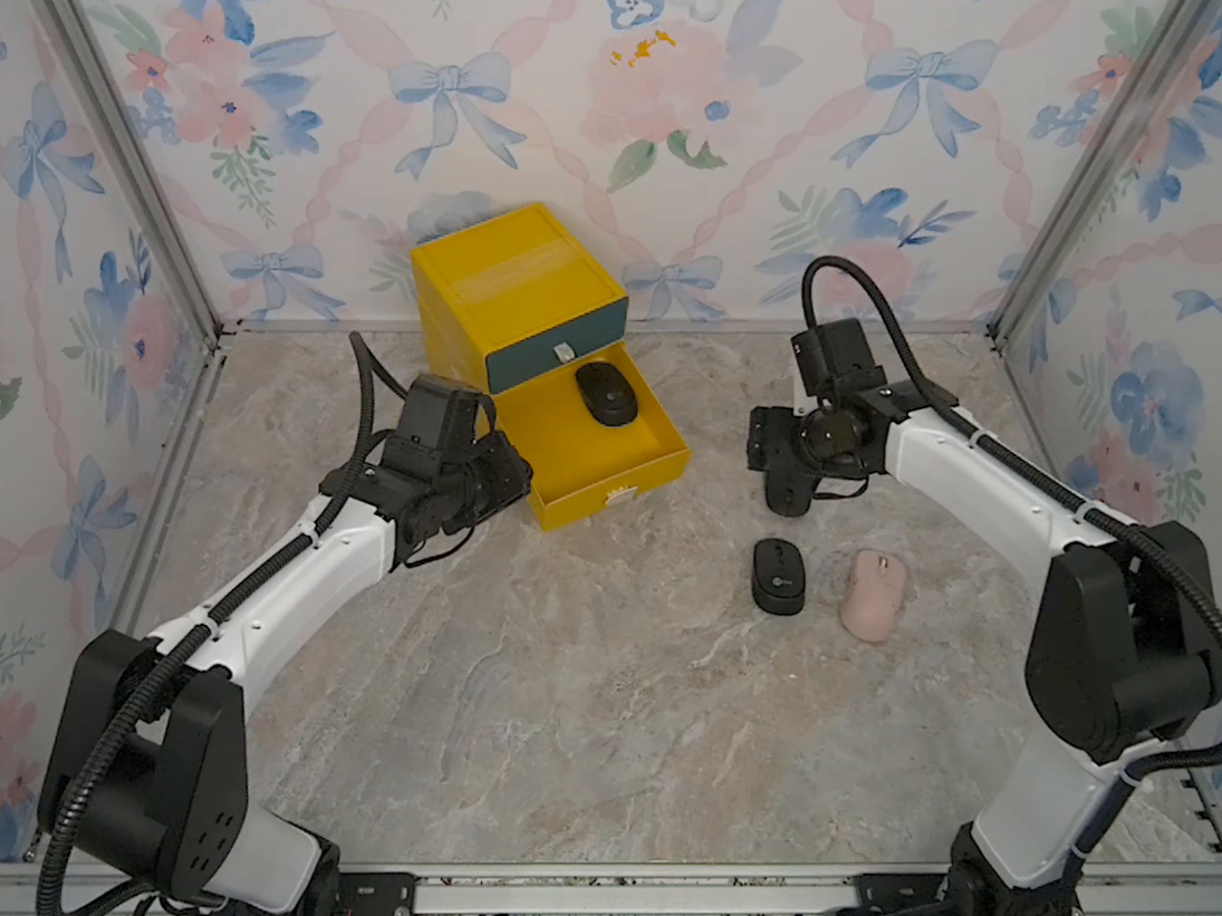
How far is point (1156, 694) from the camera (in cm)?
49.8
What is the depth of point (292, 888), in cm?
63.1
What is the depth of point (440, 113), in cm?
101.4
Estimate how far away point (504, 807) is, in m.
0.825
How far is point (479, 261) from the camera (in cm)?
100.0
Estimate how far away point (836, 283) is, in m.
1.225
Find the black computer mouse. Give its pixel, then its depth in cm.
(779, 565), 96.7 cm
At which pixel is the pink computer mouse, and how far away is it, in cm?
(872, 596), 94.2 cm
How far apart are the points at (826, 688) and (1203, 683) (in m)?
0.435
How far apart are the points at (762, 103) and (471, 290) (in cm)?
42.0
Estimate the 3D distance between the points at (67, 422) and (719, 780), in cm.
79.1
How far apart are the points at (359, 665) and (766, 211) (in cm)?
77.2
